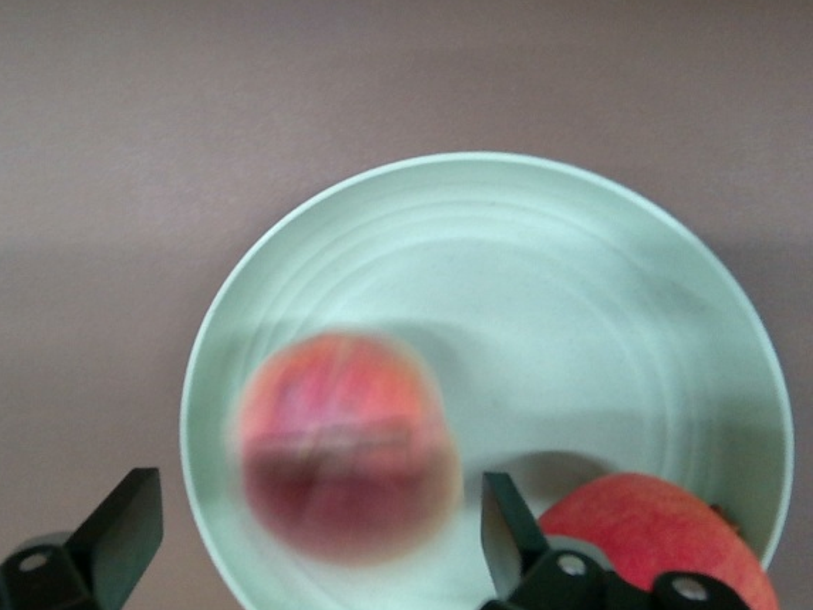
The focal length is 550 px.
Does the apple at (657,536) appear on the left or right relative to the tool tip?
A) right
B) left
A) right
